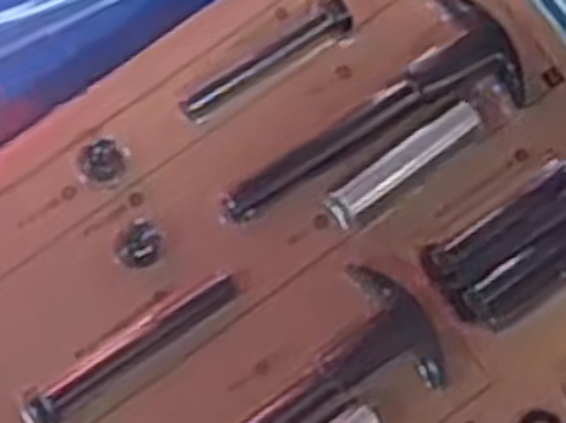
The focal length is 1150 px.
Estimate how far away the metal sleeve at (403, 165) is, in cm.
45.6
